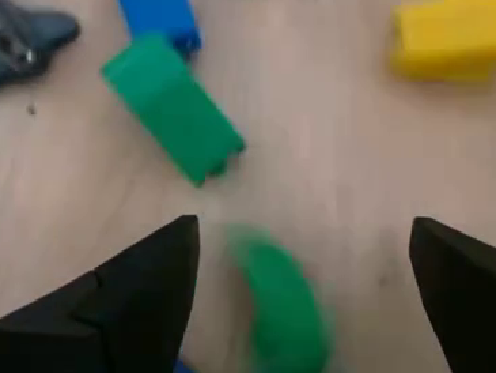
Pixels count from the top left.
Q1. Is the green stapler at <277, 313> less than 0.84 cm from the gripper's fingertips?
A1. No.

